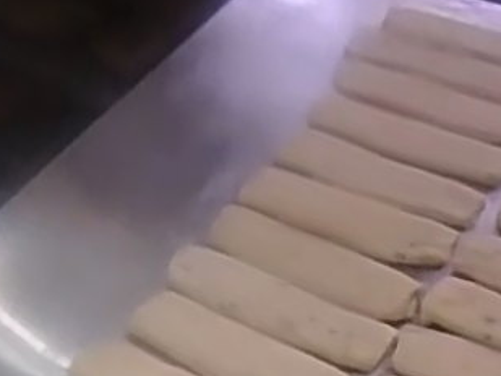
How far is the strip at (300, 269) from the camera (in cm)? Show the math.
Edges: (213, 221), (415, 308)
Physical size ≈ 17.6 cm
Size in the image = √((415 - 213)² + (308 - 221)²) = 220 px
Focal length ≈ 1020 px
Distance from the camera = focal length · physical size / size in the image = 1020 · 17.6 / 220 = 81.6 cm
